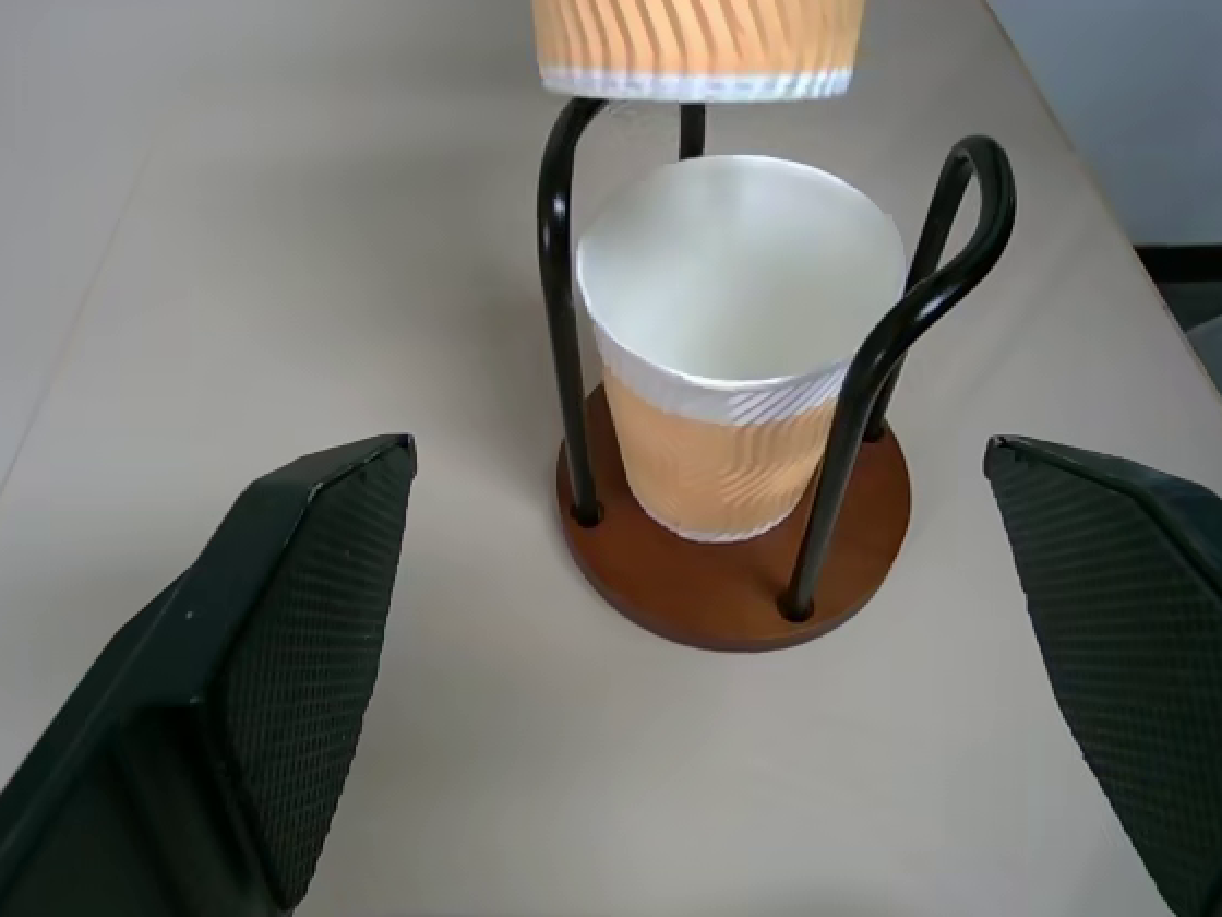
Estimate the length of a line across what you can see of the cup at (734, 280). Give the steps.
True size ≈ 9.6 cm
Edges: (632, 490), (792, 162)
Size in the image = √((792 - 632)² + (490 - 162)²) = 365 px
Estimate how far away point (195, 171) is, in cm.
35.6
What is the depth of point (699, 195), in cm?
20.3
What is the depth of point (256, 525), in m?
0.073
